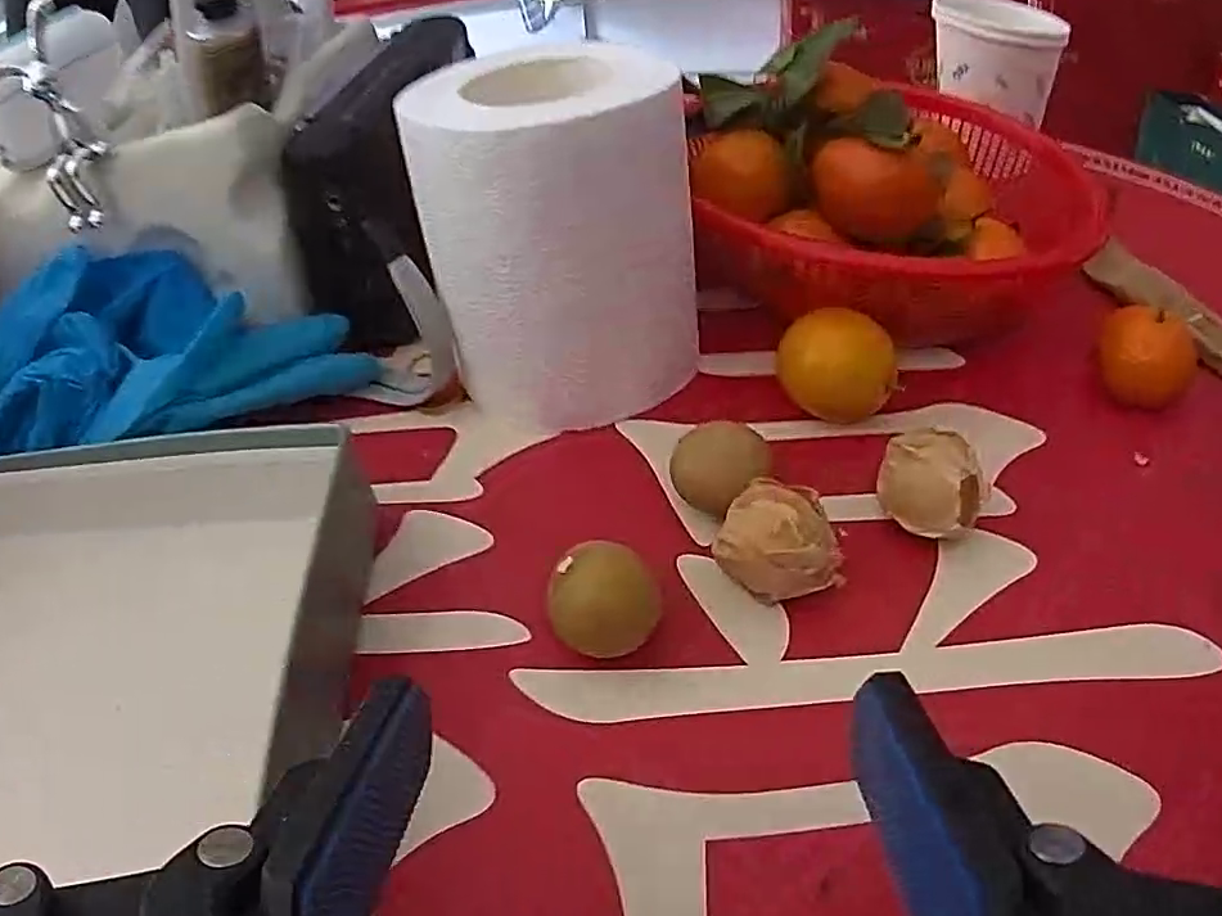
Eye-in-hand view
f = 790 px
camera-to-tangerine distance: 8.6 inches
deeper object, the paper cup vs the grey box: the paper cup
the paper towel roll width: 2.9 inches
